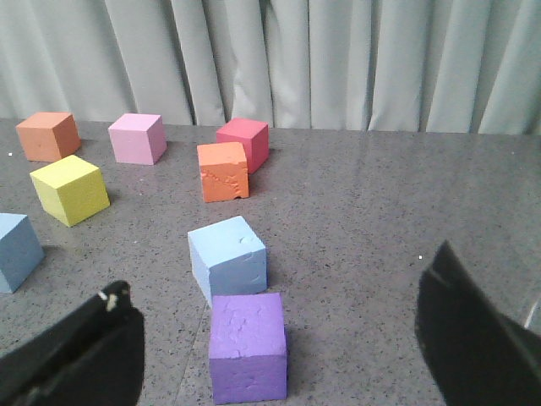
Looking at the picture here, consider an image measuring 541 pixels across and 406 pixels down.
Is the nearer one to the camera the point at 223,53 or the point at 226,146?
the point at 226,146

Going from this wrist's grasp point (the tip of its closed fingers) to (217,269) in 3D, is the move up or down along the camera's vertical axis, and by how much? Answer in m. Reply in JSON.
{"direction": "down", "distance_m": 0.040}

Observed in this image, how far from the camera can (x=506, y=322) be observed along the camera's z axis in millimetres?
85

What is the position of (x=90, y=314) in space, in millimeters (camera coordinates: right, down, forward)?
(-39, 27, 93)

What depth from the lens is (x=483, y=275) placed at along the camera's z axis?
0.453 meters

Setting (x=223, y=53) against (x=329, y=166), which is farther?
(x=223, y=53)

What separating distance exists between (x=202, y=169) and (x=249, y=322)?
26.2cm

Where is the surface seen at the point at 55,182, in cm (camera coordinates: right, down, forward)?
(-26.0, -1.3, 51.3)

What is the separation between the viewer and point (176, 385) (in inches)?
13.91

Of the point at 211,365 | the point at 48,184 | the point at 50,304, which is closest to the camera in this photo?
the point at 211,365

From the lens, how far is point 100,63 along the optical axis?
753 mm

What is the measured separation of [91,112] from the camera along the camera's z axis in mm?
810

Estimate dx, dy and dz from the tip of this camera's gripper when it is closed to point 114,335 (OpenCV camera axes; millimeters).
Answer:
(-39, 2, -17)

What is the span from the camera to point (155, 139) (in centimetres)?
66.2

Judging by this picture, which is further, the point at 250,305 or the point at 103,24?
the point at 103,24

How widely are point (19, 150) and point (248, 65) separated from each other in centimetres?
41.6

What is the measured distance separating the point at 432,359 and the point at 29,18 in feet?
2.779

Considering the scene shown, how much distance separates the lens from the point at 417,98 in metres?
0.718

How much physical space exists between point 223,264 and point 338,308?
0.125m

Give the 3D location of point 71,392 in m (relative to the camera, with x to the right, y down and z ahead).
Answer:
(-0.038, 0.038, 0.081)

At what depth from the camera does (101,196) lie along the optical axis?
1.828ft

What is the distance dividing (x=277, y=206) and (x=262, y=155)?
0.120 m

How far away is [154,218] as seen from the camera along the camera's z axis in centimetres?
54.7

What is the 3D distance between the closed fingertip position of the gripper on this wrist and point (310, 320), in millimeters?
307

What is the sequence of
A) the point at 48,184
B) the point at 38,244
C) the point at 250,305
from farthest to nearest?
the point at 48,184 > the point at 38,244 > the point at 250,305

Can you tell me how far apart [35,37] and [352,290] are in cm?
70.0

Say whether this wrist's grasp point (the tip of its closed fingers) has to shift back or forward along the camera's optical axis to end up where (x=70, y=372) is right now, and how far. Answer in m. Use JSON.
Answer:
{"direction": "back", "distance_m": 0.036}
